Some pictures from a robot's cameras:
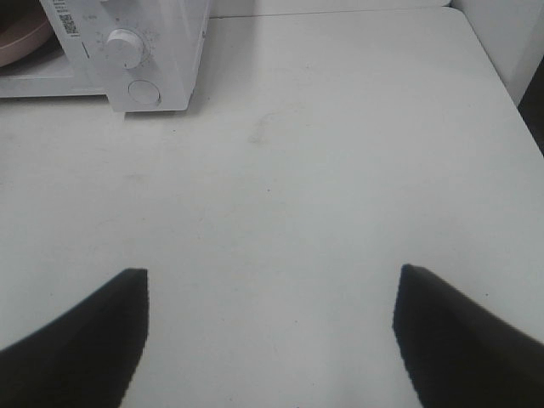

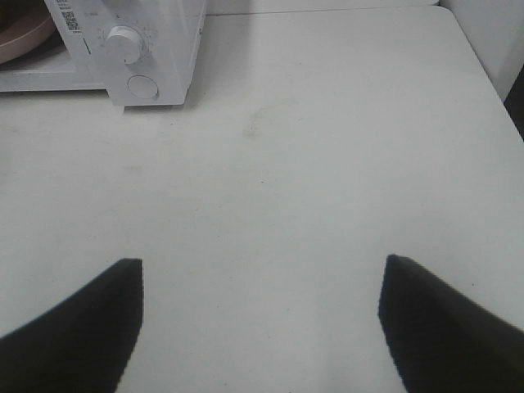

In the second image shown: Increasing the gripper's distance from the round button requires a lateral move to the right.
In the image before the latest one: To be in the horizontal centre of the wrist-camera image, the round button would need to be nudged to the right.
